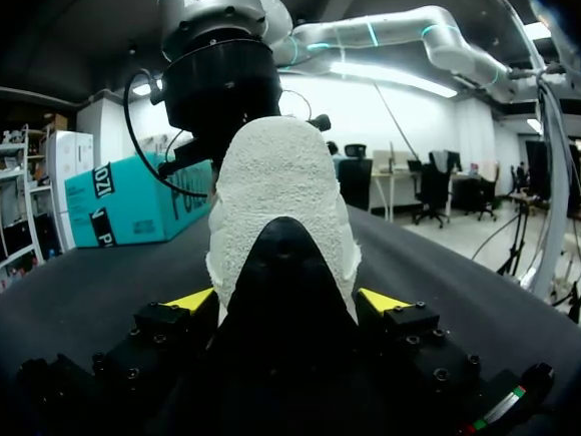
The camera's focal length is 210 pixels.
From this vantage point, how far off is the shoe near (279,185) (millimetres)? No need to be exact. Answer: About 83 mm
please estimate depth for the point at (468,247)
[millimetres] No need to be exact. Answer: About 1793 mm
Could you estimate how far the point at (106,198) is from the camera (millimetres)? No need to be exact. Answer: About 285 mm
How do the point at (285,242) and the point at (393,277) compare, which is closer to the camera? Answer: The point at (285,242)
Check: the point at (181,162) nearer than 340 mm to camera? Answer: Yes
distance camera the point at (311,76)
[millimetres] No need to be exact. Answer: About 2901 mm
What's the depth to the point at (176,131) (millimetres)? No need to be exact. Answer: About 2845 mm
